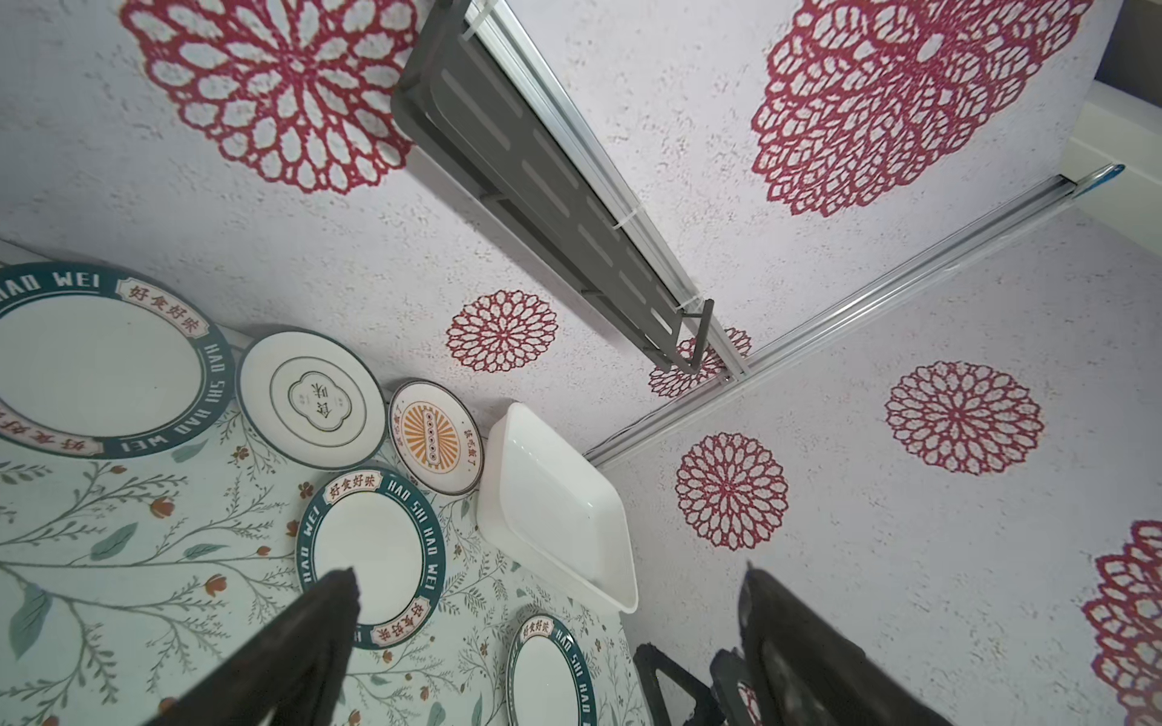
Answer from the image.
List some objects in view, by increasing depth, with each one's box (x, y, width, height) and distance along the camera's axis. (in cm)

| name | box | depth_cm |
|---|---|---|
| white plate | [0, 263, 234, 196] | 35.0 |
| white plate | [296, 467, 150, 182] | 47.8 |
| white plate | [238, 331, 148, 138] | 48.8 |
| white plate | [507, 615, 90, 111] | 56.2 |
| white plate | [389, 380, 95, 115] | 62.4 |

